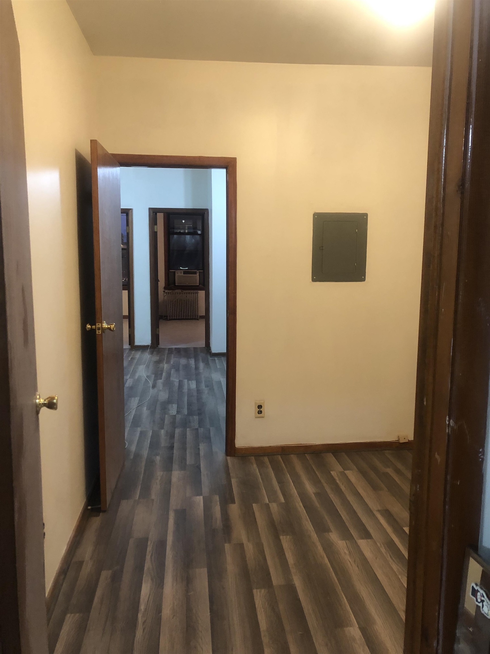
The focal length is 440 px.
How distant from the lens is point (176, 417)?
3865 mm

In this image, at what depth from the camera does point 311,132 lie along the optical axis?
115 inches

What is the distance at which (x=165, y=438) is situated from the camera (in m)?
3.44

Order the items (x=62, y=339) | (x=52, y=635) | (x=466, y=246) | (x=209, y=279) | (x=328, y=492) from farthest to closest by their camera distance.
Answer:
1. (x=209, y=279)
2. (x=328, y=492)
3. (x=62, y=339)
4. (x=52, y=635)
5. (x=466, y=246)

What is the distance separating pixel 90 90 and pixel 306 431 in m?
2.63

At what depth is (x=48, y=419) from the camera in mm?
1811

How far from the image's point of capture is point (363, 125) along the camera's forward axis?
2.95m

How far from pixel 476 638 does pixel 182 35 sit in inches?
112

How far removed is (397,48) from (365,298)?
5.06ft

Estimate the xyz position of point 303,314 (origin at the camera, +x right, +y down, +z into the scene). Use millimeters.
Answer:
(413, -85, 3100)

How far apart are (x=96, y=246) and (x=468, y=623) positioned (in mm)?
2103

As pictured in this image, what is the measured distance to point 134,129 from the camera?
9.25ft

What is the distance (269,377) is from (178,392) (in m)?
1.69

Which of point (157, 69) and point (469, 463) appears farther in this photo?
point (157, 69)

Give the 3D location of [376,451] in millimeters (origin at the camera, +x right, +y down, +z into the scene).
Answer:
(977, 922, 3279)

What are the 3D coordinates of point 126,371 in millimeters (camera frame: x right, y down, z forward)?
(-1422, 531, 5277)

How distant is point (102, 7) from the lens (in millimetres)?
2195

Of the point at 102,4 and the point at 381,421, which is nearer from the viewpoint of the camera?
the point at 102,4

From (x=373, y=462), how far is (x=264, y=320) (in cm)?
125

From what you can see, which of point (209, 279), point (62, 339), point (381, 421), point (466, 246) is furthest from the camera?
point (209, 279)

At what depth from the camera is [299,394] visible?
3.18 m

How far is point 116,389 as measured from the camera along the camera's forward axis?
2.74 m

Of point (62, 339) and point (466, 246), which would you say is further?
point (62, 339)
